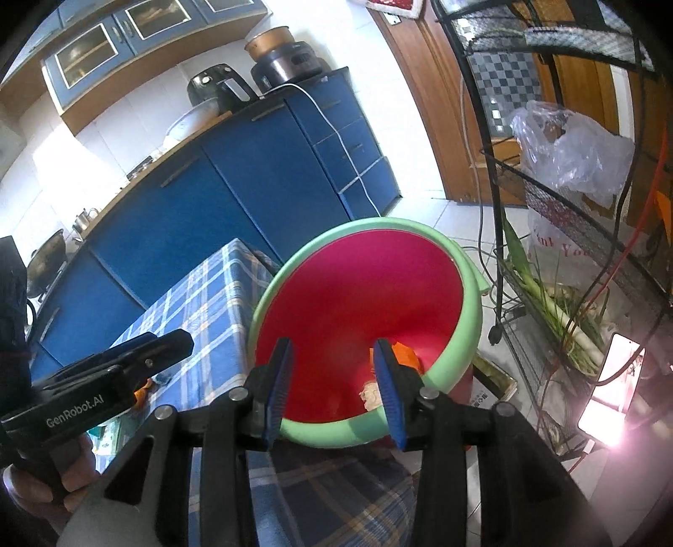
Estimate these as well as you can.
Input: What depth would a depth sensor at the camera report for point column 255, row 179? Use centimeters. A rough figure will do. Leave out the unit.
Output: 81
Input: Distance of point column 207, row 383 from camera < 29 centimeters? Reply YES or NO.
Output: YES
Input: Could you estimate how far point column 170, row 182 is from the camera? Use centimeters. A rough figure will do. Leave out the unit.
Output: 62
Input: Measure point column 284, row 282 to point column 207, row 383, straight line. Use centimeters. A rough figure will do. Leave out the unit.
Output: 16
